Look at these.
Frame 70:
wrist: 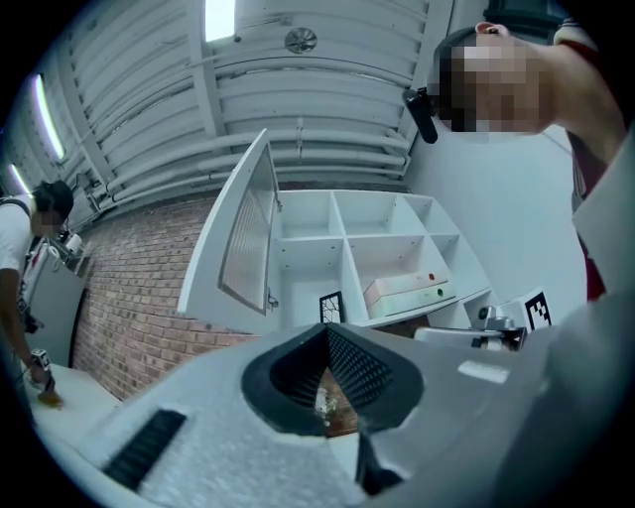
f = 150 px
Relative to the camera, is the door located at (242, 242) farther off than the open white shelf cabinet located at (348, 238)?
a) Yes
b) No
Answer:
b
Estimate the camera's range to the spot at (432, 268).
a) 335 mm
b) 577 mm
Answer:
b
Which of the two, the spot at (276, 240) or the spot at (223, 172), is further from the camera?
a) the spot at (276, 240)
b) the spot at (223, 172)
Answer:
b
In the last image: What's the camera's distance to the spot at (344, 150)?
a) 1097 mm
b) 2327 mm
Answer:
a
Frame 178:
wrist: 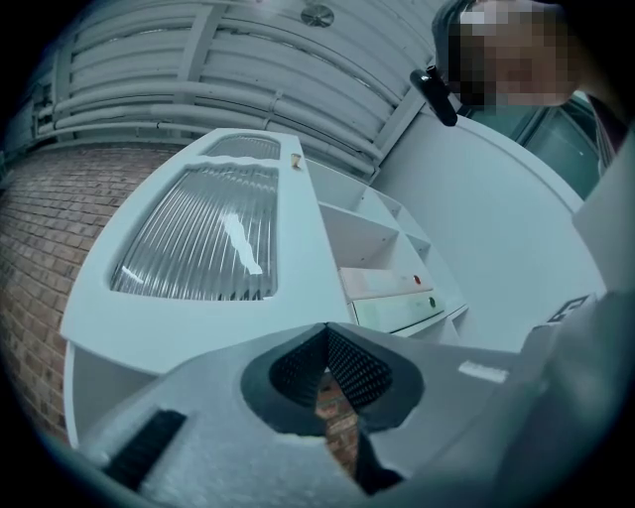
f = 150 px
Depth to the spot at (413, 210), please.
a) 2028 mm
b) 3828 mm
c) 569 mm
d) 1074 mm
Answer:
d
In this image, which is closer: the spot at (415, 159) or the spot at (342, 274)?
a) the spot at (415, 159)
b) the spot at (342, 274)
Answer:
b
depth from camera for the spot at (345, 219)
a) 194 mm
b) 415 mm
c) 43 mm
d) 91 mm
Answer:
b
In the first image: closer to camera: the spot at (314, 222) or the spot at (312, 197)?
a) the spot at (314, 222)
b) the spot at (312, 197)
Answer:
b
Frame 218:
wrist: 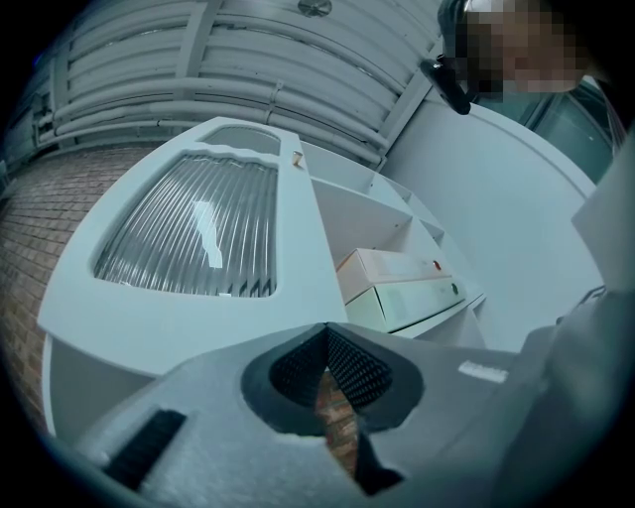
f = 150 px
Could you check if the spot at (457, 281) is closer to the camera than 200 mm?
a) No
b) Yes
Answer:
a
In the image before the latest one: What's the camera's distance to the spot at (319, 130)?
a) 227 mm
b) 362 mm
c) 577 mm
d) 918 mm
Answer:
d
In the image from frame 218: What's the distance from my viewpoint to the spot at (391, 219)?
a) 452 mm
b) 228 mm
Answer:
a
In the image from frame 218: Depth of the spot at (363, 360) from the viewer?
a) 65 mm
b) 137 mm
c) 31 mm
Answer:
a
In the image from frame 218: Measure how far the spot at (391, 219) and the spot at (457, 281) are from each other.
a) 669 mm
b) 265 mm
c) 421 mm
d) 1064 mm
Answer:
b
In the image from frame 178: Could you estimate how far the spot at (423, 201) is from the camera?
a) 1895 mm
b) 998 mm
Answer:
b
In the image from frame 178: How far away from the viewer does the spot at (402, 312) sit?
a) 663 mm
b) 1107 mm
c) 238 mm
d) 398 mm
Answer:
c
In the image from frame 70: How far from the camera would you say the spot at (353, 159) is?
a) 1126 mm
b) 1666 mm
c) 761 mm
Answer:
a
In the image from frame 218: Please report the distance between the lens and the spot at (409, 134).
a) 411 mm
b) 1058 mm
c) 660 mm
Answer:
b
